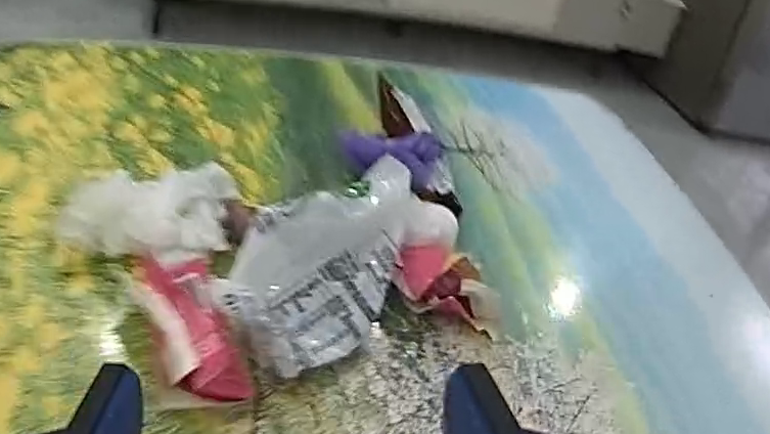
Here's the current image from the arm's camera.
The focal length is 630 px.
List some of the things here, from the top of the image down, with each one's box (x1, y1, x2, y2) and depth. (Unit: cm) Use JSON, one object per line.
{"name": "purple plastic bag", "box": [339, 131, 444, 189], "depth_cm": 34.2}
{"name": "clear plastic bag", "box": [222, 157, 456, 379], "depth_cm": 28.2}
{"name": "red plastic wrapper", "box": [394, 244, 501, 333], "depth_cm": 29.5}
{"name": "red plastic wrapper", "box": [132, 255, 255, 403], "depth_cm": 23.7}

